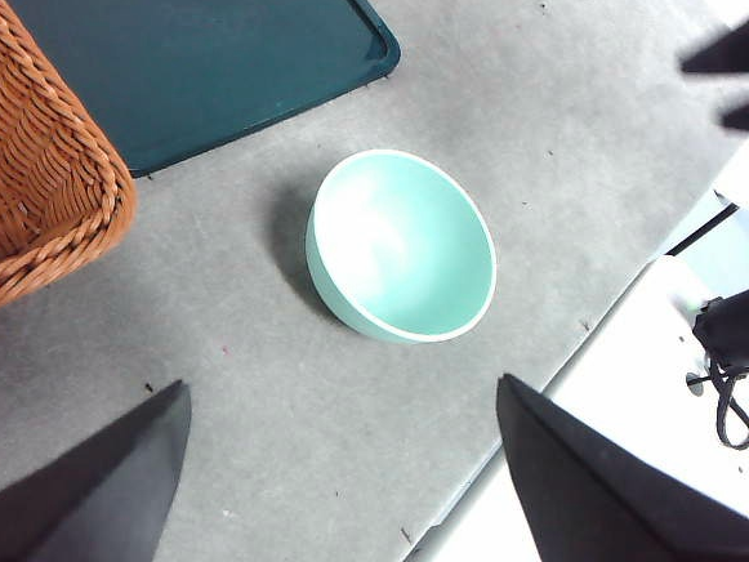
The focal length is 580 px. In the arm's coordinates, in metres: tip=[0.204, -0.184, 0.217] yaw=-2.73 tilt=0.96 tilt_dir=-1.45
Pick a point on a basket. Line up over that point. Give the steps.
Basket: at (14, 163)
Spot straight below the gripper: (191, 514)
Error right in the picture ≈ -0.113 m
Error up in the picture ≈ 0.151 m
Picture right, in the arm's axes = (cos(yaw), sin(yaw)) = (cos(-2.73), sin(-2.73)) = (-0.916, -0.400)
Picture up, in the arm's axes = (-sin(yaw), cos(yaw)) = (0.400, -0.916)
Move = error right × picture right + error up × picture up = -0.113 × (-0.916, -0.400) + 0.151 × (0.400, -0.916) = (0.164, -0.093) m
Target = tip + move = (0.204, -0.184) + (0.164, -0.093) = (0.368, -0.277) m
Distance to move = √(0.164² + (-0.093)²) = 0.189 m
Already lined up (within 0.02 m)? 0.189 ≥ 0.02, so no
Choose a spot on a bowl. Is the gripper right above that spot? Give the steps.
Bowl: at (401, 246)
Spot straight below the gripper: (191, 514)
Error right in the picture ≈ 0.119 m
Error up in the picture ≈ 0.175 m
Picture right, in the arm's axes = (cos(yaw), sin(yaw)) = (cos(-2.73), sin(-2.73)) = (-0.916, -0.400)
Picture up, in the arm's axes = (-sin(yaw), cos(yaw)) = (0.400, -0.916)
Move = error right × picture right + error up × picture up = 0.119 × (-0.916, -0.400) + 0.175 × (0.400, -0.916) = (-0.039, -0.208) m
Target = tip + move = (0.204, -0.184) + (-0.039, -0.208) = (0.165, -0.392) m
Distance to move = √((-0.039)² + (-0.208)²) = 0.212 m
Lined up (within 0.02 m)? 0.212 ≥ 0.02, so no
